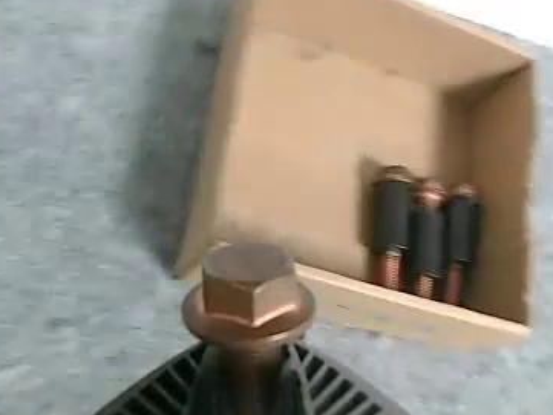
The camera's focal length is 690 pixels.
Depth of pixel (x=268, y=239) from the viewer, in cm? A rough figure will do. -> 33 cm
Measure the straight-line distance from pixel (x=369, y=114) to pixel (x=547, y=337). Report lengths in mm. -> 155 mm
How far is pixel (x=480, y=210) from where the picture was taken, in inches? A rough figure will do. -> 14 in
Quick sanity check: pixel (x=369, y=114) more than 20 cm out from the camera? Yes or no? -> Yes
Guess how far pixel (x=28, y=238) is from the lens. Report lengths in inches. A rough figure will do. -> 11 in
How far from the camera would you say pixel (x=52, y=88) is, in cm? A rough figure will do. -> 32 cm
